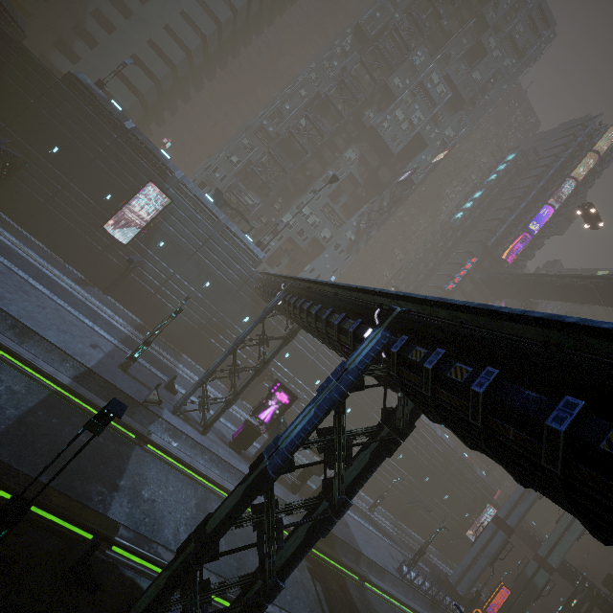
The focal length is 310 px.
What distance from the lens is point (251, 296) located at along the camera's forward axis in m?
34.5

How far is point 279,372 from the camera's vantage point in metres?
36.6

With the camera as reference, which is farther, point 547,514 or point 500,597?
point 547,514

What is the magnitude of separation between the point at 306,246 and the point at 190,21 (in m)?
34.9

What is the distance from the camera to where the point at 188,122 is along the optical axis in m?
68.9

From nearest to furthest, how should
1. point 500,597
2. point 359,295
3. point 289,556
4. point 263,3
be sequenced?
point 289,556, point 359,295, point 263,3, point 500,597

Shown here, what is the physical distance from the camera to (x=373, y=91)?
4866 cm

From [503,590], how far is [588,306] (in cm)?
5752

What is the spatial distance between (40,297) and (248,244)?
18.9 metres

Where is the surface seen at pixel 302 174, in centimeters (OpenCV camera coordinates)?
(-69, -2118, 4928)

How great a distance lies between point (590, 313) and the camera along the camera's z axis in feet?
218

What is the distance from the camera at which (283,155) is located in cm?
4491

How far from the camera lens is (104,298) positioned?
29031mm

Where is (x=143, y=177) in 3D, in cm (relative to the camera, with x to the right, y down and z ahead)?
(-1591, -1255, 2986)

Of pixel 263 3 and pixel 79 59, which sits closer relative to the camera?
pixel 79 59

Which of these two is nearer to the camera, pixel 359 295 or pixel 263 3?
pixel 359 295

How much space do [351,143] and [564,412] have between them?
54.0 meters

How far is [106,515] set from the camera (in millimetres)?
11422

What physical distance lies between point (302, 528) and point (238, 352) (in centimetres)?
2648

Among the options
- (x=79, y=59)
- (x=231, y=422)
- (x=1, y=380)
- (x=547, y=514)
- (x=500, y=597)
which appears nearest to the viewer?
(x=1, y=380)

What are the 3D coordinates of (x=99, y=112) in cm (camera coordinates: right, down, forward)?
(-1935, -1809, 2859)

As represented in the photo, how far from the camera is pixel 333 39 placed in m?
50.2

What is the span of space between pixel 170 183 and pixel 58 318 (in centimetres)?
1743
